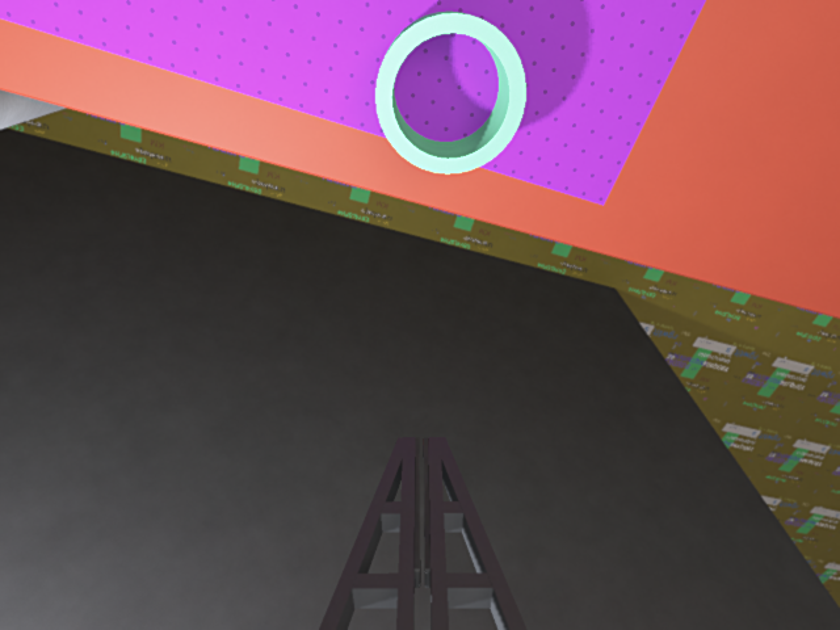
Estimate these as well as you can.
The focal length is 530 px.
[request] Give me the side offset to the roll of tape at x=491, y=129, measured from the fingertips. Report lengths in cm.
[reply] 5.0 to the right
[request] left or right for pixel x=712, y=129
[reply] right
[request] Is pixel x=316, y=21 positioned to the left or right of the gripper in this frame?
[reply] left
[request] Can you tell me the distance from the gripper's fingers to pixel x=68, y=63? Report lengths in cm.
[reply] 40.6
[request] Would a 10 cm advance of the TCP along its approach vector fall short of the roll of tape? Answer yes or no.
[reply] yes
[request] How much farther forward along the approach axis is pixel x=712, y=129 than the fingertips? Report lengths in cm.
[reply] 32.6
